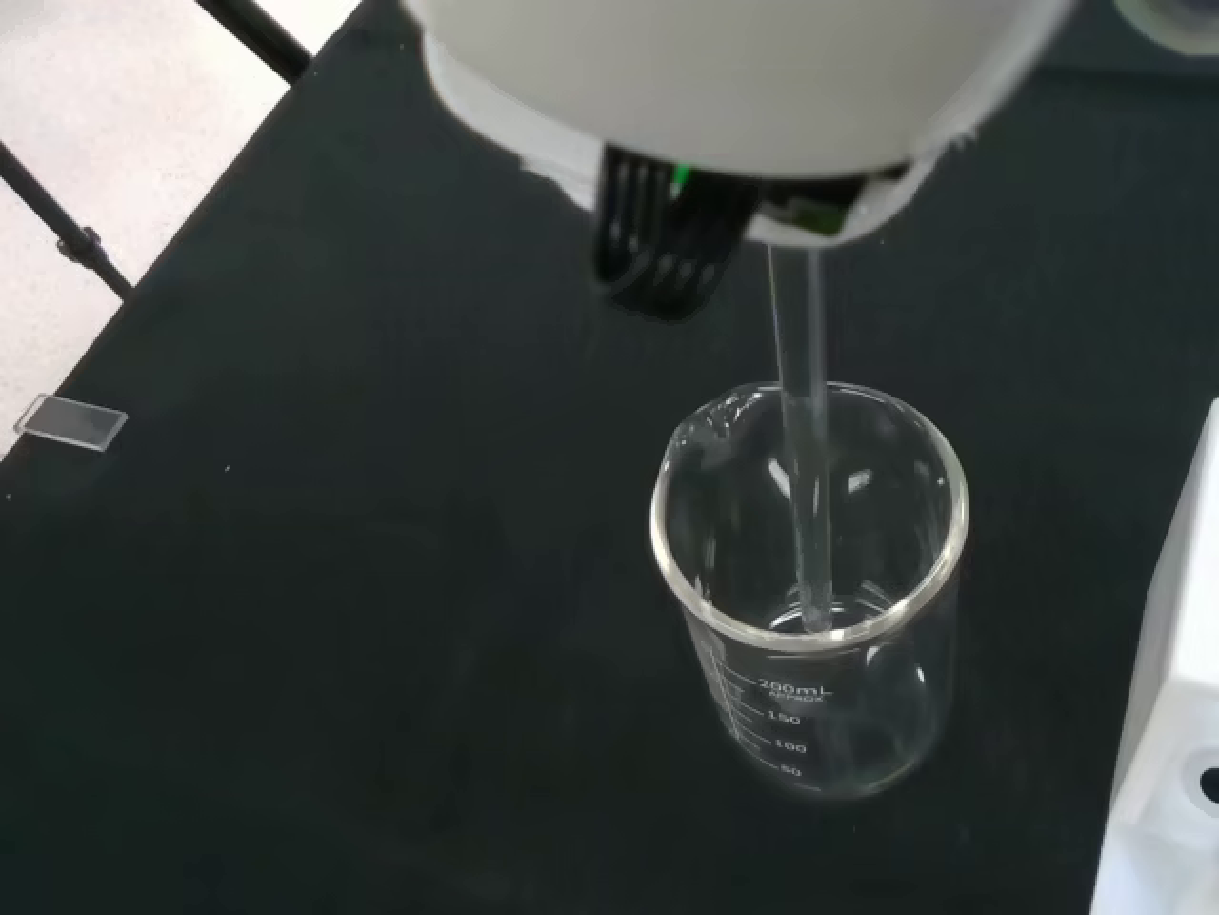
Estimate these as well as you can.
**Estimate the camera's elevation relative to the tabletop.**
The lens's height over the tabletop is 31 centimetres.

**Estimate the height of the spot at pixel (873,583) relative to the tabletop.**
Measured up from the tabletop, the spot at pixel (873,583) is at 3 centimetres.

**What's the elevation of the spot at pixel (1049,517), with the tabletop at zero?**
Relative to the tabletop, the height of the spot at pixel (1049,517) is 0 centimetres.

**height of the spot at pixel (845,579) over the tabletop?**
Relative to the tabletop, the height of the spot at pixel (845,579) is 3 centimetres.

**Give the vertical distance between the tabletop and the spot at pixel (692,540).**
The spot at pixel (692,540) is 8 centimetres above the tabletop.

